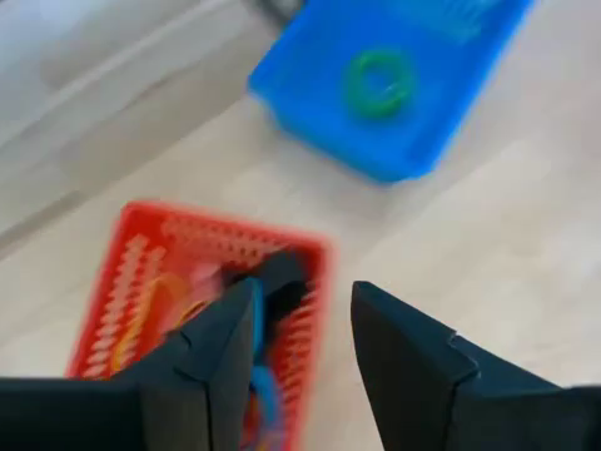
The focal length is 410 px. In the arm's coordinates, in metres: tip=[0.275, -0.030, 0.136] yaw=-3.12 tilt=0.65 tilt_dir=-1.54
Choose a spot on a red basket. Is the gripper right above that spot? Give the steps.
Red basket: pixel (142, 312)
Spot straight below the gripper: (285, 328)
Gap right in the picture: about -0.086 m
Gap up in the picture: about 0.010 m
Picture right, in the arm's axes = (cos(yaw), sin(yaw)) = (cos(-3.12), sin(-3.12)) = (-1.000, -0.022)
Picture up, in the arm's axes = (-sin(yaw), cos(yaw)) = (0.022, -1.000)
Move = gap right * picture right + gap up * picture up = -0.086 * (-1.000, -0.022) + 0.010 * (0.022, -1.000) = (0.086, -0.008) m
New position = tip + move = (0.275, -0.030) + (0.086, -0.008) = (0.361, -0.038) m
Length of the move = sqrt(0.086^2 + (-0.008)^2) = 0.086 m
Lined up (within 0.02 m)? 0.086 >= 0.02, so no
